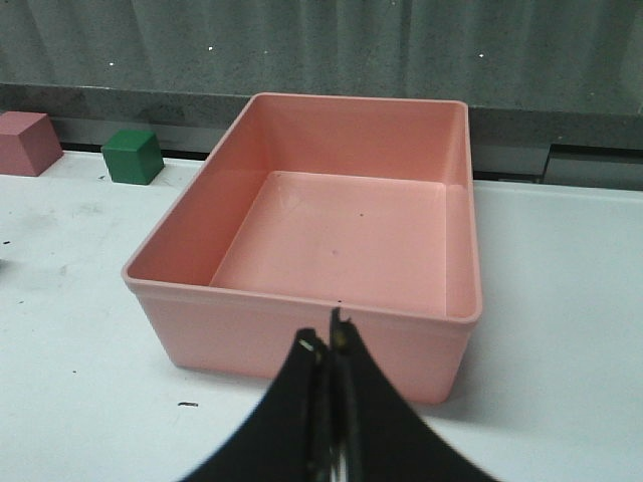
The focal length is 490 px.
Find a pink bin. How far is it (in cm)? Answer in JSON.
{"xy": [327, 203], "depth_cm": 56.8}
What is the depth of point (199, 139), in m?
0.65
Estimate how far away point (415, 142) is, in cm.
56.7
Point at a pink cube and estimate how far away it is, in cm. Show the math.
Pixel: (30, 146)
Endpoints: (31, 112), (31, 175)
Size in pixels = 175 - 112 = 63 px
Actual size ≈ 8.1 cm
Distance from the camera = focal length * actual size / size in pixels = 490 * 8.1 / 63 = 63.0 cm
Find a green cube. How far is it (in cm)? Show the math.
Pixel: (133, 155)
Endpoints: (132, 131), (132, 183)
Size in pixels = 183 - 131 = 52 px
Actual size ≈ 6.5 cm
Distance from the camera = focal length * actual size / size in pixels = 490 * 6.5 / 52 = 61.2 cm
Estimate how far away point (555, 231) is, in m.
0.52
